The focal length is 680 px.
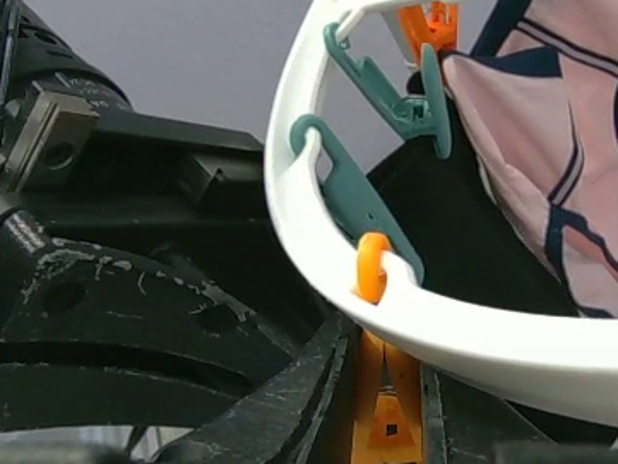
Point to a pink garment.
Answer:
(605, 127)

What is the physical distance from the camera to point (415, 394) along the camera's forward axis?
12.7 cm

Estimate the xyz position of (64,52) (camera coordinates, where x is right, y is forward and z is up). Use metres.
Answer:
(-0.065, 0.193, 0.048)

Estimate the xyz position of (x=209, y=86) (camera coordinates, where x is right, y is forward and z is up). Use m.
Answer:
(-0.099, 0.716, 0.149)

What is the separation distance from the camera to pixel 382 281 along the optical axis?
0.122 m

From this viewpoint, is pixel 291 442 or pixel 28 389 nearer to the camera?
pixel 291 442

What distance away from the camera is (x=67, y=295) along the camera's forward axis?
0.130 m

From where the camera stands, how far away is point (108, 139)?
0.147 m

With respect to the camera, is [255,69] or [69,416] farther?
[255,69]

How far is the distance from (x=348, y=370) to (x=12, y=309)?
0.197ft

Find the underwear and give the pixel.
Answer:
(615, 95)

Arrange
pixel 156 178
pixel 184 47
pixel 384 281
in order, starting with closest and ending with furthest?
pixel 384 281 < pixel 156 178 < pixel 184 47

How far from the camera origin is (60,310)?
0.132m

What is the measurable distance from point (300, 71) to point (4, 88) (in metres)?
0.070

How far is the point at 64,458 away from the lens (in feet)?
0.118

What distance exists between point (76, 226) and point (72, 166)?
0.014 metres

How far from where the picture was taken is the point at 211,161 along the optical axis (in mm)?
169

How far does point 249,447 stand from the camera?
0.255 ft

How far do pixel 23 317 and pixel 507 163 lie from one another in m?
0.128
